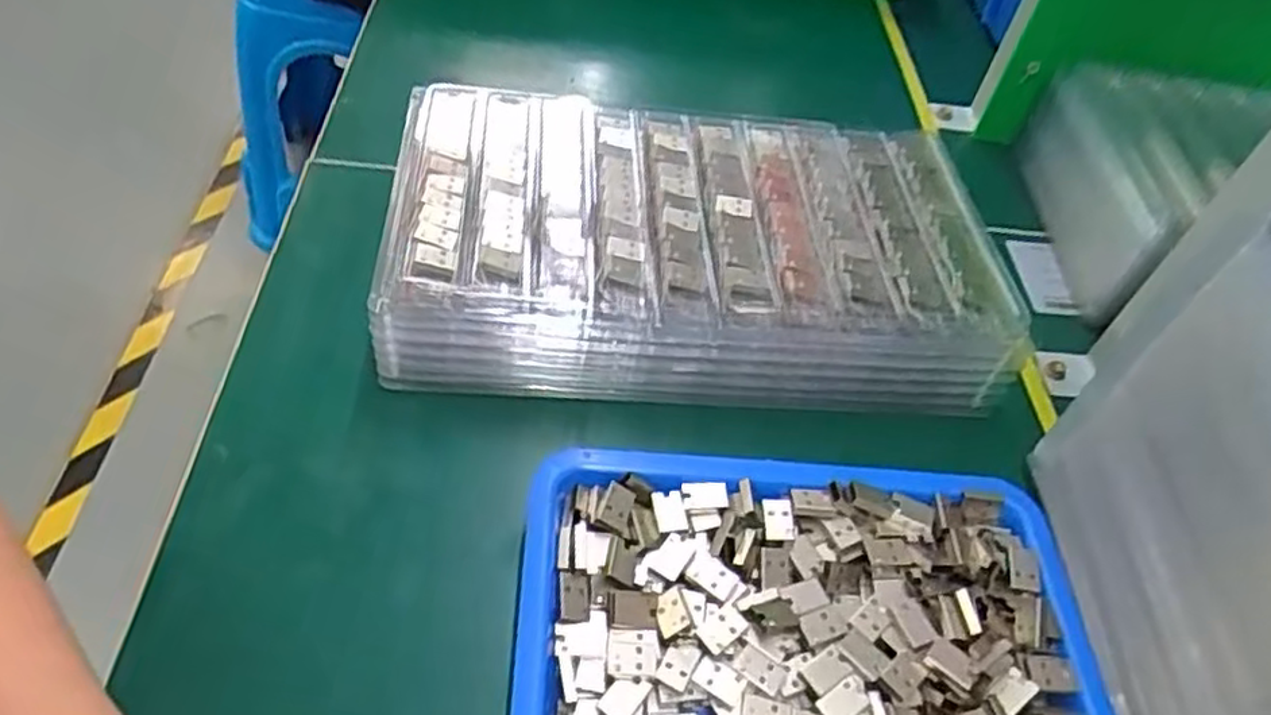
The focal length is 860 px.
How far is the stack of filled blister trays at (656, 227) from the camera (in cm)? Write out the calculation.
Edge pixels: (371, 281), (1028, 315)
Real size ≈ 33.1 cm
Size in pixels = √((1028 - 371)² + (315 - 281)²) = 658 px
Distance from the camera = focal length · real size / size in pixels = 860 · 33.1 / 658 = 43.3 cm
